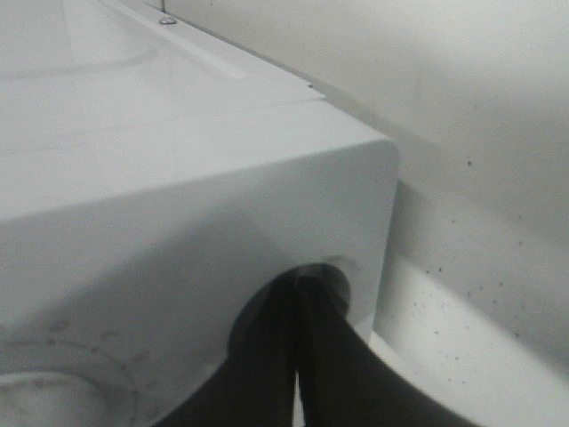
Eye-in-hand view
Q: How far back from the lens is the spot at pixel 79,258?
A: 7 centimetres
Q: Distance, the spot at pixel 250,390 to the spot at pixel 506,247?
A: 7 centimetres
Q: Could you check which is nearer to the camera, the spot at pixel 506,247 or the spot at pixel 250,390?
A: the spot at pixel 250,390
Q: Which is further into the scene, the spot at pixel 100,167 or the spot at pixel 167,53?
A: the spot at pixel 167,53
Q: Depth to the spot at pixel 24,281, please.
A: 7 centimetres
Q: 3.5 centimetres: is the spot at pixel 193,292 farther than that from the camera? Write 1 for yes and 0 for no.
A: 1
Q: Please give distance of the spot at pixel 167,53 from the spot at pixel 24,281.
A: 10 centimetres
